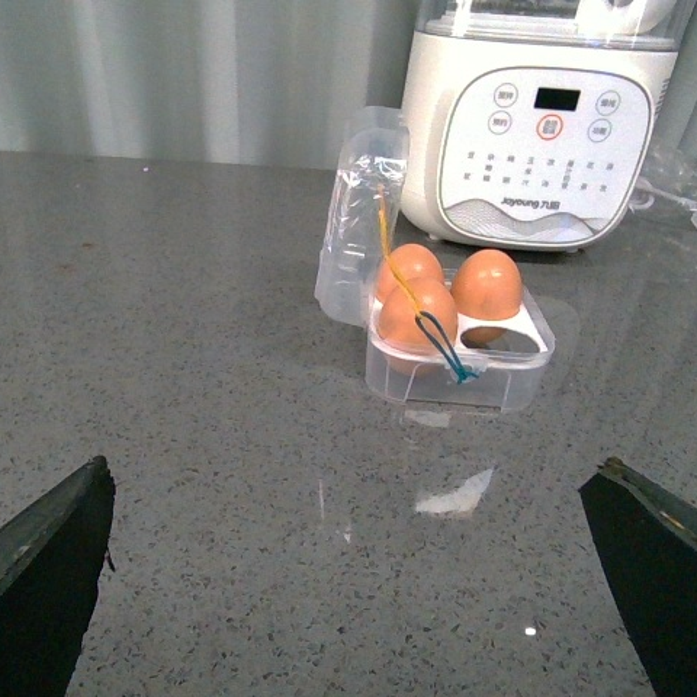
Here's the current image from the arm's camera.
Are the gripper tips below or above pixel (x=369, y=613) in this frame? Above.
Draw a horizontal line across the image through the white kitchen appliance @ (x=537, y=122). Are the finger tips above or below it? Below.
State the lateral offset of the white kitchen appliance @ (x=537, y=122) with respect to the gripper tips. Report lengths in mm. Right: 172 mm.
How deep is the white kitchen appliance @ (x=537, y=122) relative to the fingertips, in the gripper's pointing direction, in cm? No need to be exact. 38 cm.
